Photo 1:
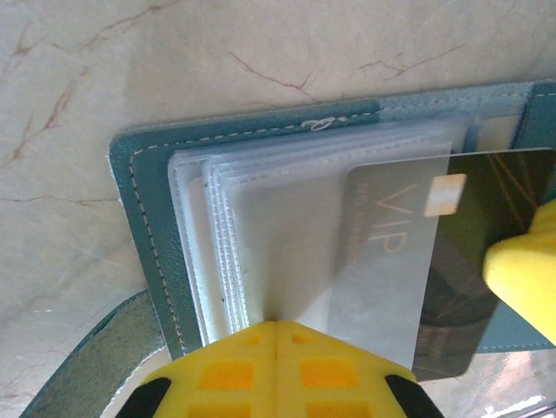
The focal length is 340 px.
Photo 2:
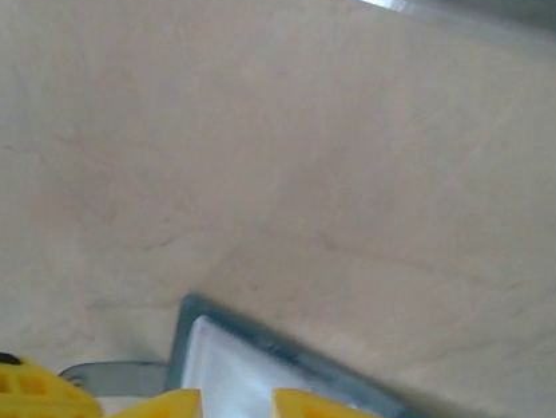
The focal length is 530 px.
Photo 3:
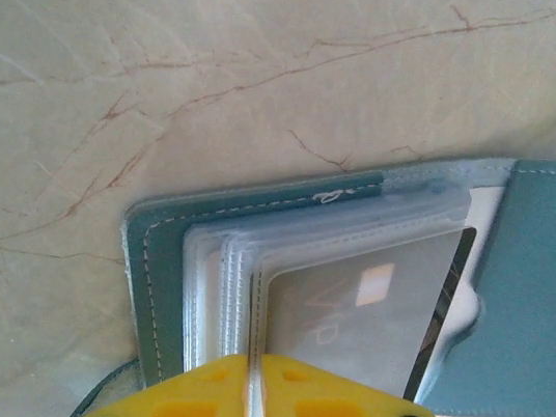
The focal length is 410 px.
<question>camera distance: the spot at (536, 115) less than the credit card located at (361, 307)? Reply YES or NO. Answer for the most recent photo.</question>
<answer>NO</answer>
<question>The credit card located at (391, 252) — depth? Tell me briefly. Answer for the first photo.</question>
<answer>Close to 87 mm.</answer>
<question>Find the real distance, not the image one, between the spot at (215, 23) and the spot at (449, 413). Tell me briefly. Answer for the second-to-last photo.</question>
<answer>Somewhere around 163 mm.</answer>
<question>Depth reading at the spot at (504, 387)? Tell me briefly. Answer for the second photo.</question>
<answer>It's roughly 173 mm from the lens.</answer>
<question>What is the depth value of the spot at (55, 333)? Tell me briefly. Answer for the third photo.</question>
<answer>About 79 mm.</answer>
